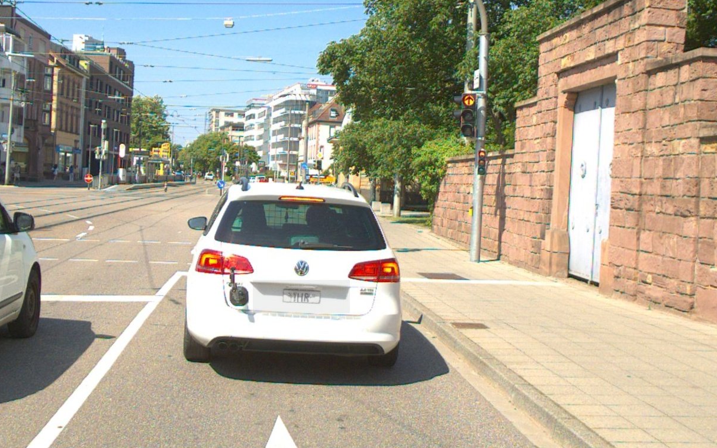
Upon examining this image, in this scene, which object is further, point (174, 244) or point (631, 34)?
point (174, 244)

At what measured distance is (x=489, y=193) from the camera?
821 inches

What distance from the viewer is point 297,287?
714 cm

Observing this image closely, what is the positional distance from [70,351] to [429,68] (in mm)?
25249

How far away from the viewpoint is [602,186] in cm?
1461

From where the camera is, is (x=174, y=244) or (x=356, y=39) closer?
(x=174, y=244)

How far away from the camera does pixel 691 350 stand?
28.0 ft

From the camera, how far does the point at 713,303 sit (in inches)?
416

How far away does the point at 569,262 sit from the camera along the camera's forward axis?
1577 cm

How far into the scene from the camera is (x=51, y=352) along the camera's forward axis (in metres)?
8.00

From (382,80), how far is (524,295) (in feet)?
58.5

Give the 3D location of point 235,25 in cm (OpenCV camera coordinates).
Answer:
(-593, -916, 4555)

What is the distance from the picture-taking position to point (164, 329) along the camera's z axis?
9.27 m

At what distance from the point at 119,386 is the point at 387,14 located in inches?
958

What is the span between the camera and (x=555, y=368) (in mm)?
7519

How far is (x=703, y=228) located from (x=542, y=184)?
587cm

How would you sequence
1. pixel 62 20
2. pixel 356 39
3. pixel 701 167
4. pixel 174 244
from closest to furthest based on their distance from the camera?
pixel 701 167 < pixel 174 244 < pixel 356 39 < pixel 62 20

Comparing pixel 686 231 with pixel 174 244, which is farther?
pixel 174 244

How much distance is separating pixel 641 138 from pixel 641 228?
3.62 feet

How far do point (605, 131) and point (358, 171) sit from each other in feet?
142

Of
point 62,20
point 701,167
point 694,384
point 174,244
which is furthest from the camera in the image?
point 62,20

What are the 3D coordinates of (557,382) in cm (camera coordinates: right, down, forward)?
(141, 107, 698)

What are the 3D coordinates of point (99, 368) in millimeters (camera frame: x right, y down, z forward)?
(-2021, 1076, 7374)
